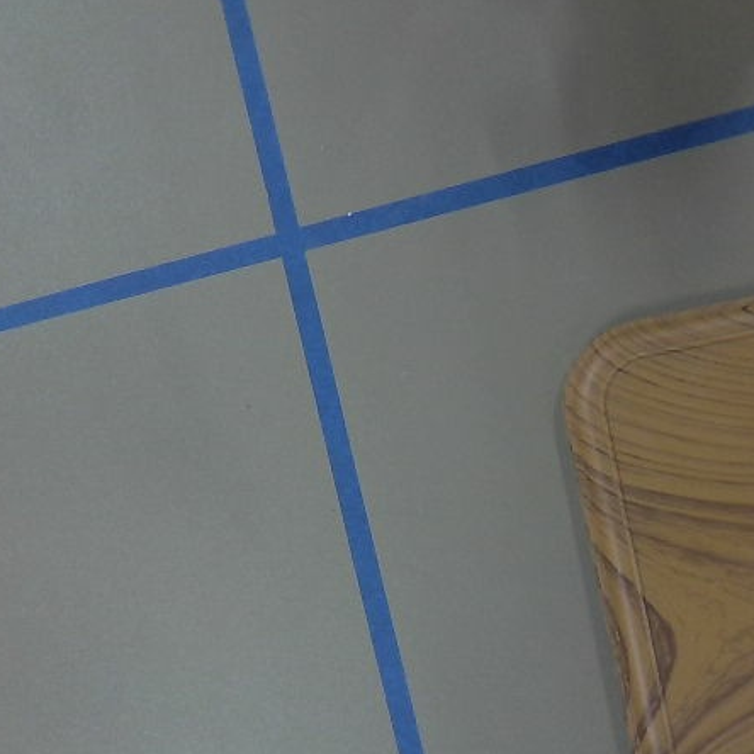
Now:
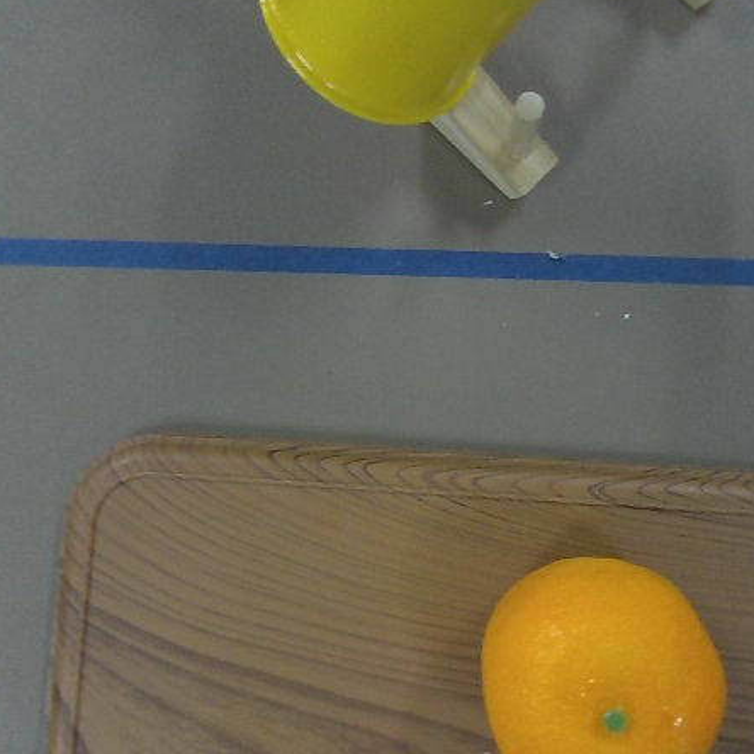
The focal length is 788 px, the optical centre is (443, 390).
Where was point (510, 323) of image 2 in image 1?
out of view
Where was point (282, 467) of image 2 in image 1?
out of view
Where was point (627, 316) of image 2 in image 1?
out of view
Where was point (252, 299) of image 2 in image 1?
[672, 180]
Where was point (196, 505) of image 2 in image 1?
[692, 371]
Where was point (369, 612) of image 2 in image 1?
out of view
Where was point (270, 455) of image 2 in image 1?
[746, 310]
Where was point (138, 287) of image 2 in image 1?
[565, 200]
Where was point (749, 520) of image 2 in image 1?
out of view
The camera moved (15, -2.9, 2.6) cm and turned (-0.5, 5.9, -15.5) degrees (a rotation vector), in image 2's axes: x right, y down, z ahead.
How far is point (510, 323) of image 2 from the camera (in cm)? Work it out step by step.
In image 1: out of view, so can't triangulate
Depth ~ 29.8 cm
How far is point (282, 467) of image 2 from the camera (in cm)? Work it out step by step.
In image 1: out of view, so can't triangulate
Depth ~ 28.1 cm
